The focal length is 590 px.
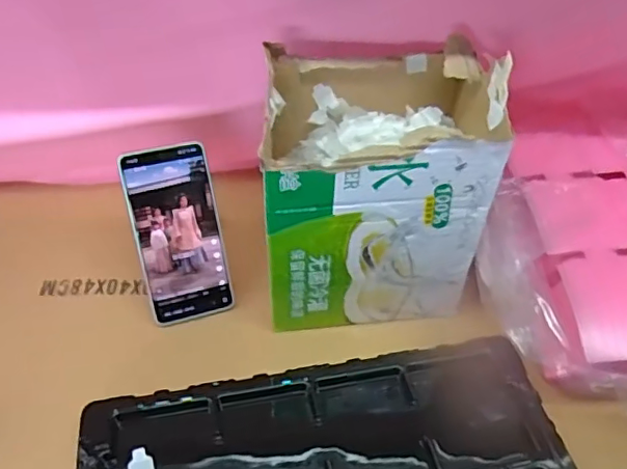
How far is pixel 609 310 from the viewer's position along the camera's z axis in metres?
0.47

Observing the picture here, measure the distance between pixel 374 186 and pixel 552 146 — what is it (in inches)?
10.72

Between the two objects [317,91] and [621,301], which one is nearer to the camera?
[621,301]

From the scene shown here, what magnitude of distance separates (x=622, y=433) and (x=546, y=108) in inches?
13.54

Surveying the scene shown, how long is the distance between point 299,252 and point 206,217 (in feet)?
0.38

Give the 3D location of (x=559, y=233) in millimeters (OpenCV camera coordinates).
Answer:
(219, 0, 526)

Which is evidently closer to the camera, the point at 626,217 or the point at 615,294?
the point at 615,294

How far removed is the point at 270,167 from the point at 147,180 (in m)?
0.16

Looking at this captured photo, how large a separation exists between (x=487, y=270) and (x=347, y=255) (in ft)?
0.48

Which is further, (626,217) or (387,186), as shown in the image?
(626,217)

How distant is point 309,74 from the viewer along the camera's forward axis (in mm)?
515

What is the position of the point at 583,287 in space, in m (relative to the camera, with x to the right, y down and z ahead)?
(0.223, 0.044, 0.485)

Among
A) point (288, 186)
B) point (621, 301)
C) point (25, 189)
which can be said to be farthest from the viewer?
point (25, 189)

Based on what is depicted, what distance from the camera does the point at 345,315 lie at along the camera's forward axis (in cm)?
55.9

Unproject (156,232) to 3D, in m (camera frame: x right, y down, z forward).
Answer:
(-0.146, -0.001, 0.545)

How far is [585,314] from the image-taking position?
47.1 centimetres

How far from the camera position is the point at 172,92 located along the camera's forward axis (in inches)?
25.41

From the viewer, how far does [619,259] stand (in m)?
0.51

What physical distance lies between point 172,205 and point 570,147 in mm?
408

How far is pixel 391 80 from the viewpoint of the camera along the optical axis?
55.2 cm

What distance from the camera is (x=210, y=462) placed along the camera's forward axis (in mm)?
463

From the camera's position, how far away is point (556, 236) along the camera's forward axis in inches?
20.70

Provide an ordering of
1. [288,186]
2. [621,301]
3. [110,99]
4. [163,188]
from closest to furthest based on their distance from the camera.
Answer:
[288,186] < [621,301] < [163,188] < [110,99]
